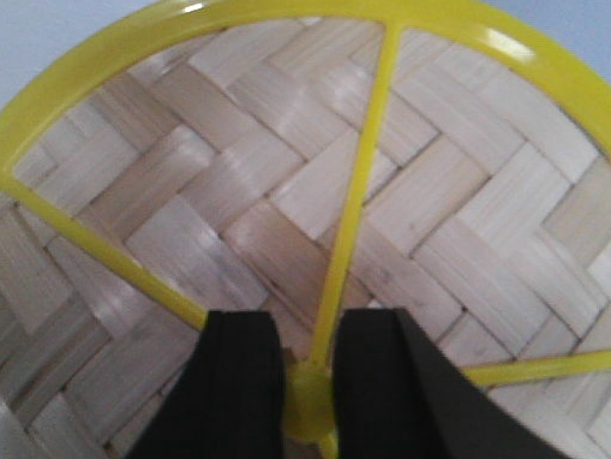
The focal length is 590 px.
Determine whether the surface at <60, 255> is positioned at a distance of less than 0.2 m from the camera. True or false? true
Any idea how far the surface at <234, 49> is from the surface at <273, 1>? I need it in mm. 18 mm
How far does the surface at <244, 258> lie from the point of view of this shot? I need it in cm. 14.4 cm
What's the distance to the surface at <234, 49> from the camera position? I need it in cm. 16.3 cm
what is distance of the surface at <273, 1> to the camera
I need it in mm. 165 mm
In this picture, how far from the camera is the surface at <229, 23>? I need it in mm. 165 mm
